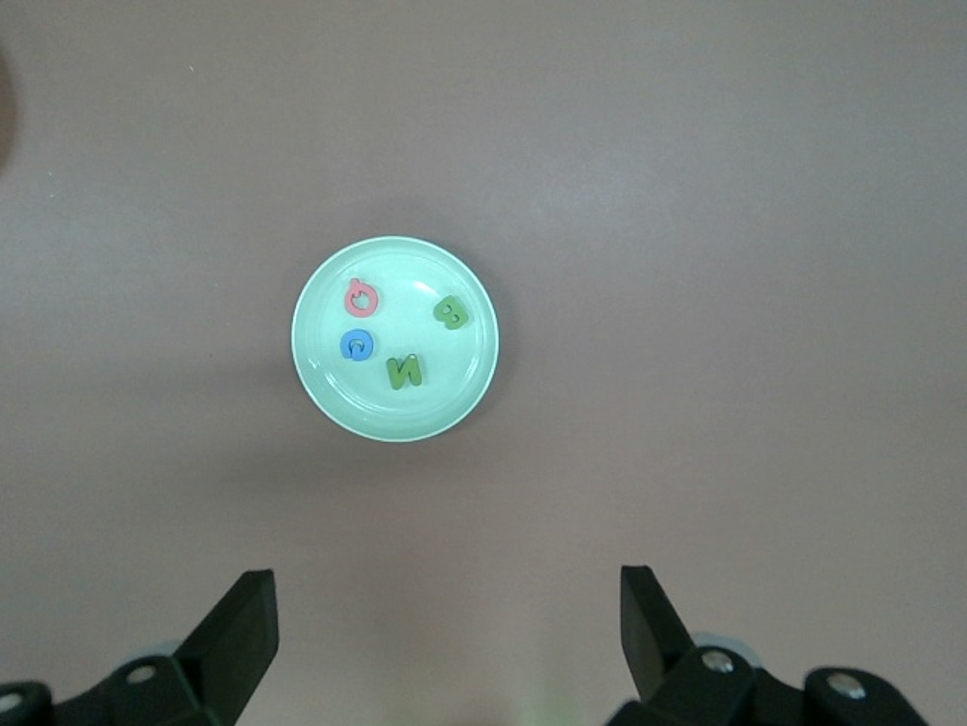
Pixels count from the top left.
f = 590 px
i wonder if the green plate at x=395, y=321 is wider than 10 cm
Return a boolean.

true

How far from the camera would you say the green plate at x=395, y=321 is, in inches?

22.8 in

